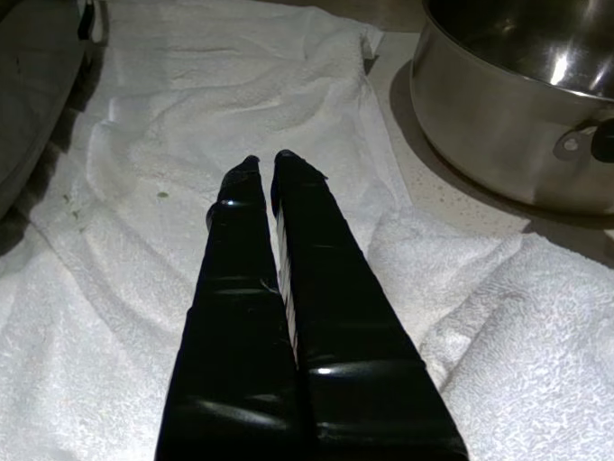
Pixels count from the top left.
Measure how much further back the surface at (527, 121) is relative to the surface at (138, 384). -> around 7.5 centimetres
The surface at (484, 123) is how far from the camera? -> around 41.8 centimetres
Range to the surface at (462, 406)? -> around 26.7 centimetres
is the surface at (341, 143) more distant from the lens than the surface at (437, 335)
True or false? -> true
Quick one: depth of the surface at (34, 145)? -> around 36.3 centimetres
